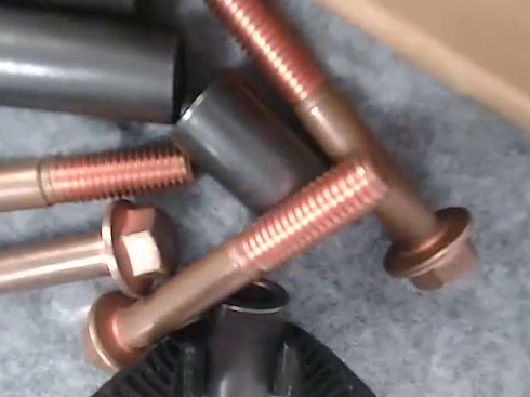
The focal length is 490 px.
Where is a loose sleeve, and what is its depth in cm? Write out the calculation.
Pixel: (239, 142)
Endpoints: (195, 99), (292, 193)
Size in the image = √((292 - 195)² + (193 - 99)²) = 135 px
Physical size ≈ 2.6 cm
Distance from the camera = focal length · physical size / size in the image = 490 · 2.6 / 135 = 9.4 cm
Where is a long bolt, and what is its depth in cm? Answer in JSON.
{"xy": [346, 130], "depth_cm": 10.2}
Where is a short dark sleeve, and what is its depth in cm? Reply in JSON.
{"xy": [239, 383], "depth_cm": 11.4}
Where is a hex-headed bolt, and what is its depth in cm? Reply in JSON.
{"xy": [142, 249], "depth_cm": 10.8}
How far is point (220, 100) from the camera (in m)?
0.10
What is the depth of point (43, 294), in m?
0.12
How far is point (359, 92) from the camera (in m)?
0.11
